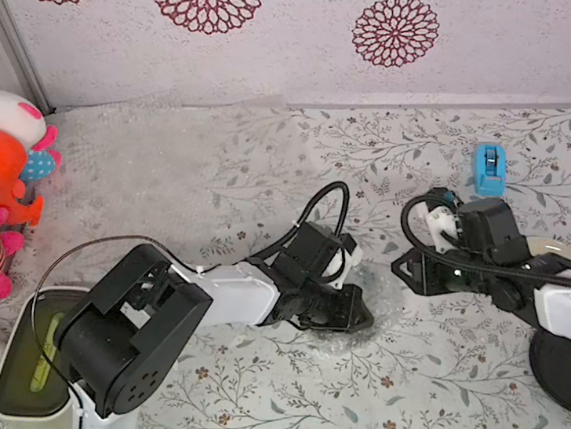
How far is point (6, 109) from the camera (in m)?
0.959
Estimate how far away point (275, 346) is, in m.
0.914
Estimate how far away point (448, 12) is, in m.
1.114
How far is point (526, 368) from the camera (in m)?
0.885
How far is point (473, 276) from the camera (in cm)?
74.5
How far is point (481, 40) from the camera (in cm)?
116.1
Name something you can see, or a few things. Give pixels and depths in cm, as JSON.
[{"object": "white pink plush toy", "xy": [12, 113], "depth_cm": 96.1}]
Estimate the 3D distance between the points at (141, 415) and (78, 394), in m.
0.341
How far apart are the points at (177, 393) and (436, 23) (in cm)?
80.6
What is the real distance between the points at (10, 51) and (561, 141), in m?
1.115
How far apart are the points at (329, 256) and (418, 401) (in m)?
0.269
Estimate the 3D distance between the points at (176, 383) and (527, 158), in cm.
77.7
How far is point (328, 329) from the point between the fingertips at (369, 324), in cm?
10.5
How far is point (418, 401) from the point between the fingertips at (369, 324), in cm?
13.1
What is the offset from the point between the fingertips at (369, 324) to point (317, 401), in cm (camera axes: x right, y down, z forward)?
-8.5, 9.5, -6.1
